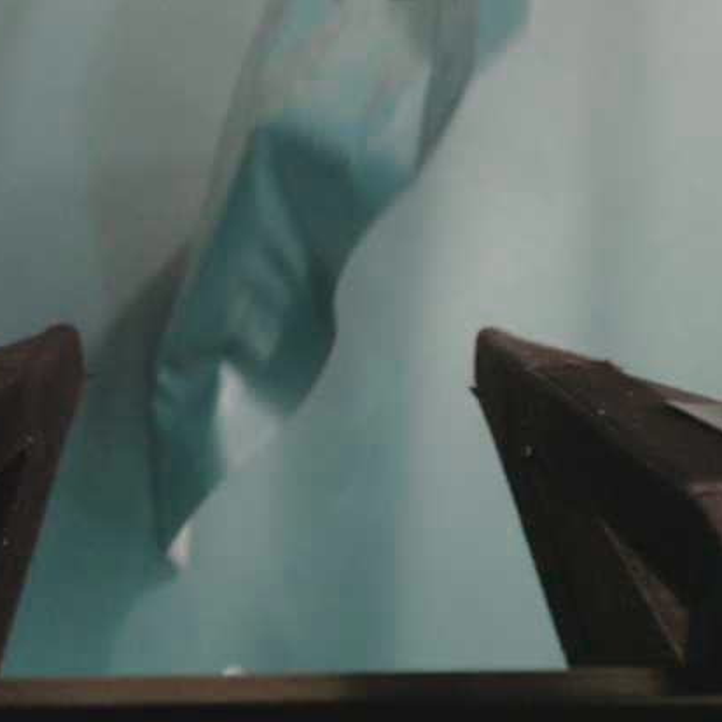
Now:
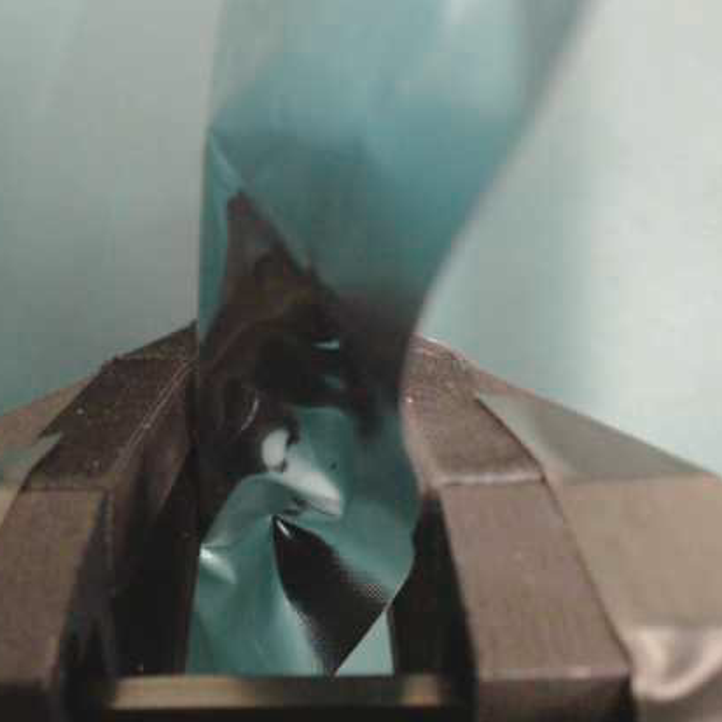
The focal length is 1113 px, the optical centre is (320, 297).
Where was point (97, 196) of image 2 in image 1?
[129, 193]
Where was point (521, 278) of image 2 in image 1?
[400, 265]
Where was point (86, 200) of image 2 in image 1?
[122, 194]
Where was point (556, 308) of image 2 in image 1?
[420, 285]
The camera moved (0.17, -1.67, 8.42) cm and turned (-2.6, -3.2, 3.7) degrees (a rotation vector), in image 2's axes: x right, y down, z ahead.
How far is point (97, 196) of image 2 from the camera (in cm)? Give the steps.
Match in image 1: (129, 193)
Lens distortion: small
Corrected for the turn = (129, 193) rotated by (2.6, 3.2, -3.7) degrees = (184, 153)
Shift in x = 184 - 97 = 87 px
Pixels from centre = 184 - 320 = -136 px
Depth = (focal length * move right - pixels from centre * move ahead) / shift = (1113 * 0.17 - (-136) * 8.42) / 87 = (189.21 - (-1145.12)) / 87 = 1334.33 / 87 = 15.3 cm
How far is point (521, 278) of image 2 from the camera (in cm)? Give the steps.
Match in image 1: (400, 265)
Lens distortion: small
Corrected for the turn = (400, 265) rotated by (2.6, 3.2, -3.7) degrees = (459, 207)
Shift in y = 207 - 278 = -71 px
Pixels from centre = 207 - 297 = -90 px
Depth = (focal length * move down - pixels from centre * move ahead) / shift = (1113 * (-1.67) - (-90) * 8.42) / (-71) = (-1858.71 - (-757.8)) / (-71) = -1100.91 / (-71) = 15.5 cm
